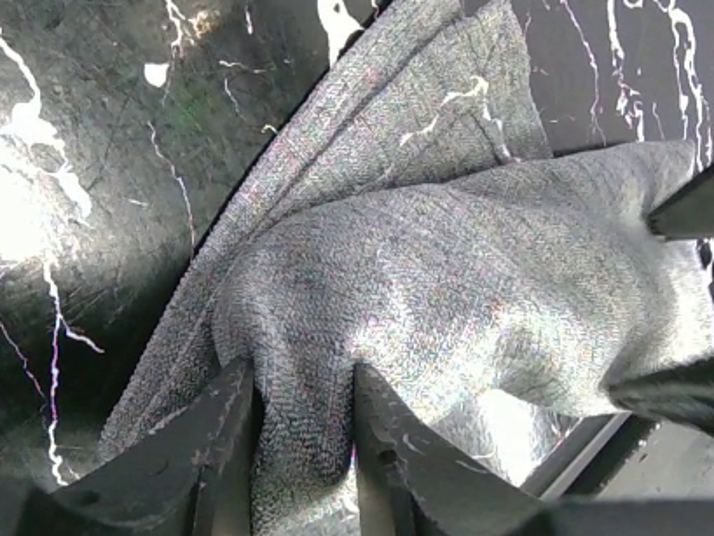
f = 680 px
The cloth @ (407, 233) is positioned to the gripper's right.
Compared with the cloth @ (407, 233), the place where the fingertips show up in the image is lower.
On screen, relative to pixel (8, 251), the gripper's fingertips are lower.
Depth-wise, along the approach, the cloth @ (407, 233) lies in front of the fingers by 3.6 cm.
